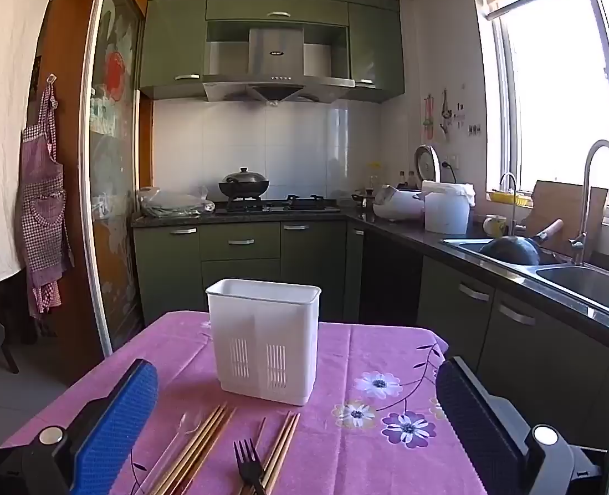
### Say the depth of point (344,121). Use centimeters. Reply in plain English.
In this image, the depth of point (344,121) is roughly 249.0 centimeters.

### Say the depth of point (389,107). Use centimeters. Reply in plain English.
In this image, the depth of point (389,107) is roughly 238.4 centimeters.

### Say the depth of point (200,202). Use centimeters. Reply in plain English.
In this image, the depth of point (200,202) is roughly 199.8 centimeters.

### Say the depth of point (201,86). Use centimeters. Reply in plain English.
In this image, the depth of point (201,86) is roughly 193.9 centimeters.

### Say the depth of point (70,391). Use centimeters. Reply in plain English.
In this image, the depth of point (70,391) is roughly 40.9 centimeters.

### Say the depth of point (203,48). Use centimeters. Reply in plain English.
In this image, the depth of point (203,48) is roughly 182.9 centimeters.

